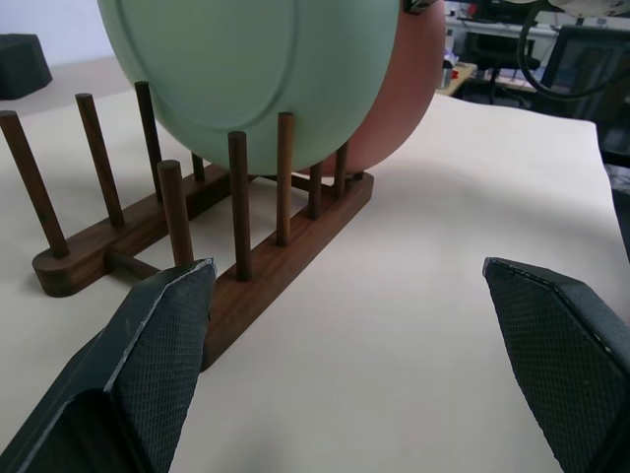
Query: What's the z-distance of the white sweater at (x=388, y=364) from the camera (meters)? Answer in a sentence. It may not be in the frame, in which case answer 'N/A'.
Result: N/A
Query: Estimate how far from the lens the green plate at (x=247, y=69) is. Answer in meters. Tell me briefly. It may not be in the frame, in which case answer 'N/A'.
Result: Close to 0.194 m.
